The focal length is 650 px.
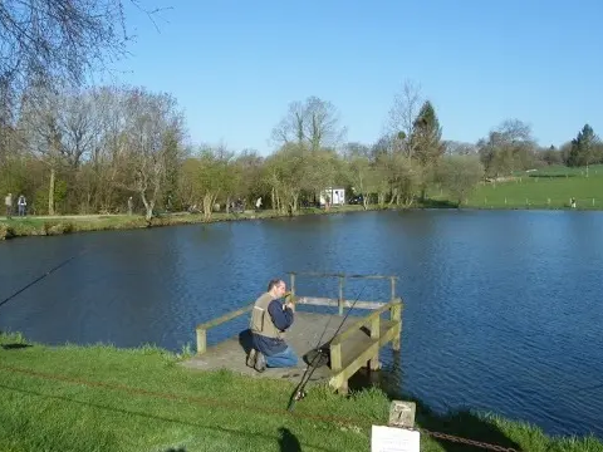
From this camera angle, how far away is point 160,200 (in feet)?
191

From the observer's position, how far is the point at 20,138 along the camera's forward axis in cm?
828

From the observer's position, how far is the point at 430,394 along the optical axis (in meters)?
12.4

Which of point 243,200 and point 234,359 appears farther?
point 243,200

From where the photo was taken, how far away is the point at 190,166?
58.5 meters

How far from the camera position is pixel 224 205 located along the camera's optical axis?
2701 inches

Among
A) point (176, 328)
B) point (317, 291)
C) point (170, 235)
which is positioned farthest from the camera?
point (170, 235)

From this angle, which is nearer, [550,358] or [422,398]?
[422,398]

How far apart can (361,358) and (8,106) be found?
7.56m

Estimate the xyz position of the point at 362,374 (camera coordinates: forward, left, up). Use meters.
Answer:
(13.77, -1.29, -3.16)

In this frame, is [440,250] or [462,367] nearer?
[462,367]

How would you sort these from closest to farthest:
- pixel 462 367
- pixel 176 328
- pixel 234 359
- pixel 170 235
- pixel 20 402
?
pixel 20 402 → pixel 234 359 → pixel 462 367 → pixel 176 328 → pixel 170 235

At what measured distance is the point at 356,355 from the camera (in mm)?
12109

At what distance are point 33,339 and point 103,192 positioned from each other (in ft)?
142

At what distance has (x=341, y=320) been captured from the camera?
15.3 meters

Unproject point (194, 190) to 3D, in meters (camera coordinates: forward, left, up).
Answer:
(60.07, 10.05, 3.35)

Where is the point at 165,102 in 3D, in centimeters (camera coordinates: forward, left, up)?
(5287, 1124, 1020)

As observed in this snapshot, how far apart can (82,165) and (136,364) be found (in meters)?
47.6

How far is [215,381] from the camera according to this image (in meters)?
9.75

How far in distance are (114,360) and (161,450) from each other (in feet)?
14.7

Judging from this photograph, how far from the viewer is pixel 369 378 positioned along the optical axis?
44.5ft

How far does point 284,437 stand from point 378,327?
6418mm

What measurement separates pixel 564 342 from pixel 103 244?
2973 centimetres
